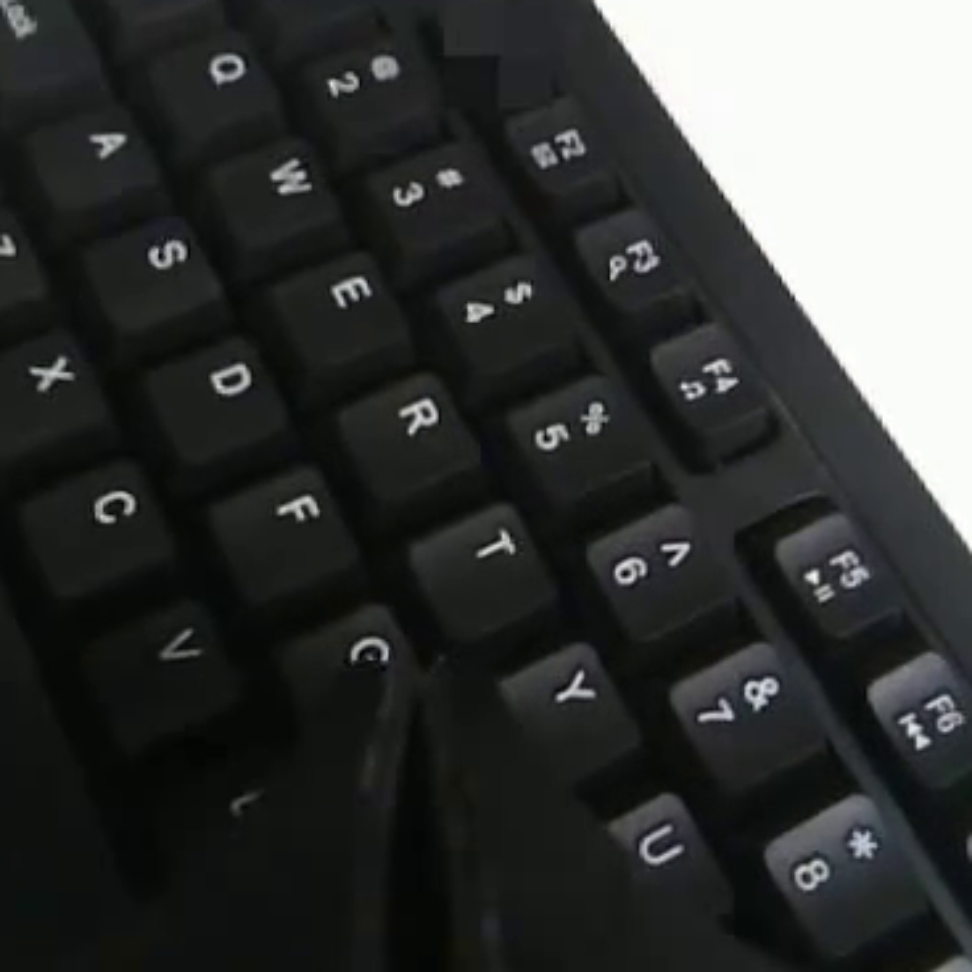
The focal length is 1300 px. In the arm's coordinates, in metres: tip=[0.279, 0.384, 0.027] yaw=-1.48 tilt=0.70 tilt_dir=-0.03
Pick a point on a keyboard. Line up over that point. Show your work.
Keyboard: pixel (136, 302)
Spot straight below the gripper: (385, 837)
Gap right in the image ≈ -0.031 m
Gap up in the image ≈ 0.062 m
Image right, in the arm's axes = (cos(yaw), sin(yaw)) = (cos(-1.48), sin(-1.48)) = (0.091, -0.996)
Image up, in the arm's axes = (-sin(yaw), cos(yaw)) = (0.996, 0.091)
Move = gap right * image right + gap up * image up = -0.031 * (0.091, -0.996) + 0.062 * (0.996, 0.091) = (0.059, 0.037) m
Goal = tip + move = (0.279, 0.384) + (0.059, 0.037) = (0.338, 0.421) m
Distance to move = sqrt(0.059^2 + 0.037^2) = 0.070 m
Lined up before the move (within 0.02 m)? 0.070 >= 0.02, so no
